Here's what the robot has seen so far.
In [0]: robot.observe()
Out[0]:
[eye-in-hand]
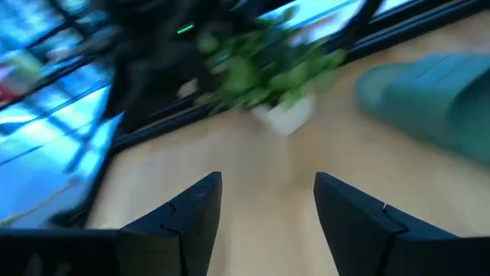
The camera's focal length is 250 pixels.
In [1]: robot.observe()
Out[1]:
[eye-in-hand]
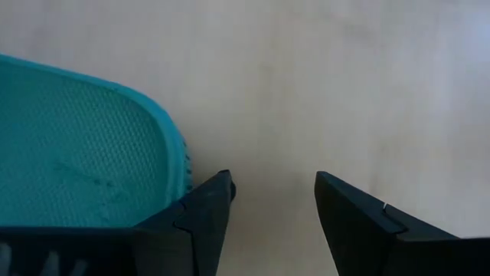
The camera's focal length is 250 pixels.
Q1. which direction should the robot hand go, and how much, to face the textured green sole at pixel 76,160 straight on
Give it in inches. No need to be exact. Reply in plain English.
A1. Translate 3 inches to the left and 1 inch up.

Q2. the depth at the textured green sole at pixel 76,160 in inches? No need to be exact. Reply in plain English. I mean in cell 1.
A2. The textured green sole at pixel 76,160 sits about 4 inches away.

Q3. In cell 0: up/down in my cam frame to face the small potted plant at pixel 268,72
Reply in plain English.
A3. Up, in its own frame.

